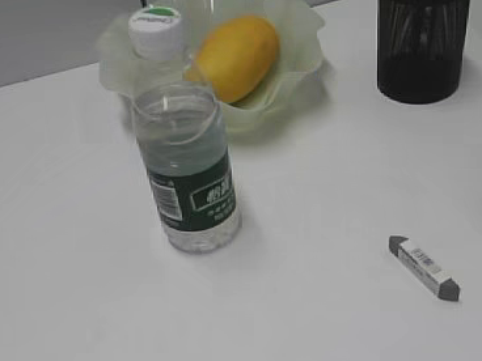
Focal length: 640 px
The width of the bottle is 6 cm.
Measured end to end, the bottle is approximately 17 cm.
